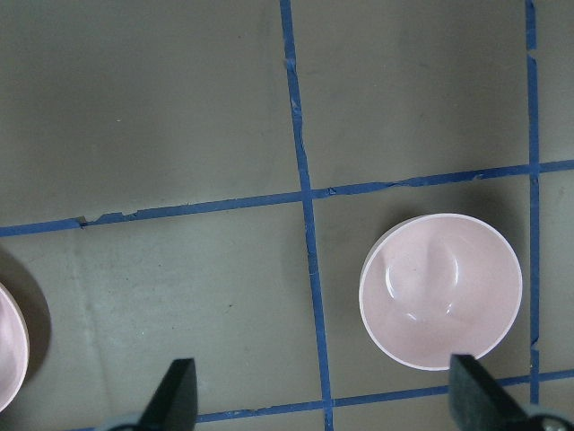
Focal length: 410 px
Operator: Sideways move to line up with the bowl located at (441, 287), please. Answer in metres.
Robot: 0.150 meters to the right
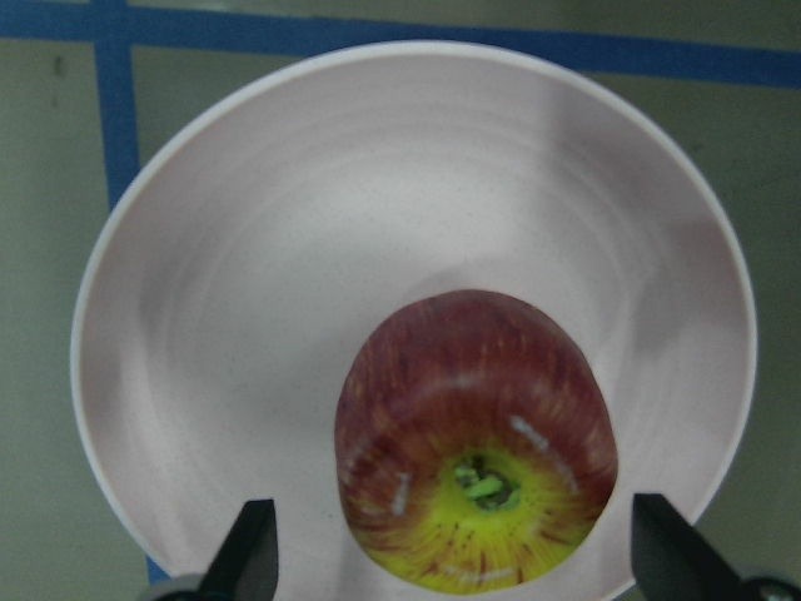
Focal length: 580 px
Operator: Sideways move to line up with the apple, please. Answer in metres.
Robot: 0.004 meters to the right
